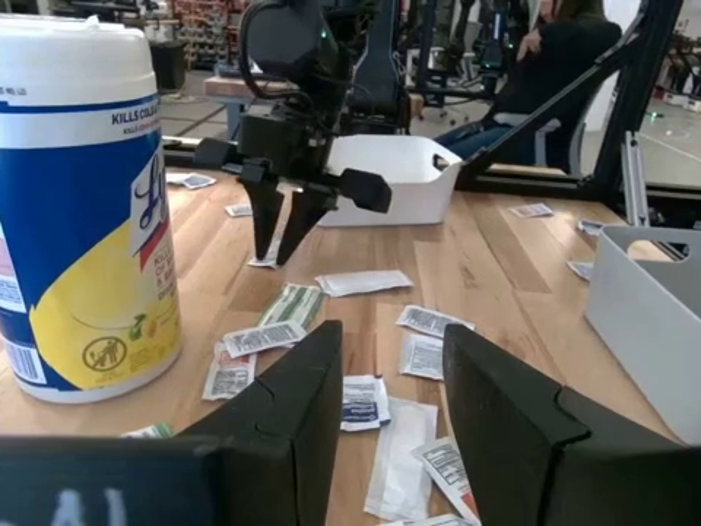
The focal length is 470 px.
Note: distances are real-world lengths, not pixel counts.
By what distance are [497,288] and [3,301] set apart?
39.5 centimetres

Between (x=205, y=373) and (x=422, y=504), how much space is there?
0.562 feet

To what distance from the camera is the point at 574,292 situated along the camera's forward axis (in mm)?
468

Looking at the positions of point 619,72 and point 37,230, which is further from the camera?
point 619,72

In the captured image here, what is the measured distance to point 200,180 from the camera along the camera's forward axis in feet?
2.325

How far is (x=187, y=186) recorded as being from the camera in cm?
68.1

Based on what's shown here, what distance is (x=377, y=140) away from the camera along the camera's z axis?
694 millimetres

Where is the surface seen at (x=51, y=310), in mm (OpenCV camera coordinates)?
(-169, 27, 269)

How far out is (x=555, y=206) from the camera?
0.700 m

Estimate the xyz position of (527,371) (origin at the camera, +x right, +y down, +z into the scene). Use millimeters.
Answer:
(30, 19, 80)

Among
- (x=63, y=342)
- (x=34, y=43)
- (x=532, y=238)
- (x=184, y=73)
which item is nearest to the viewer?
(x=34, y=43)

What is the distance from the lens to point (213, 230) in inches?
21.79

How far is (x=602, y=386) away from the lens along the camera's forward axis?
0.344 meters

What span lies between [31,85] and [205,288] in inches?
9.39

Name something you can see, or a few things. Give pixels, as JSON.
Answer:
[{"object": "person", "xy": [561, 43]}]

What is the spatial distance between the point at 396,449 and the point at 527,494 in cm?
22.9

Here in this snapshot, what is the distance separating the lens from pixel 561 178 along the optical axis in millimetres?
780

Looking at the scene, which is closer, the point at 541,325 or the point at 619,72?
the point at 541,325
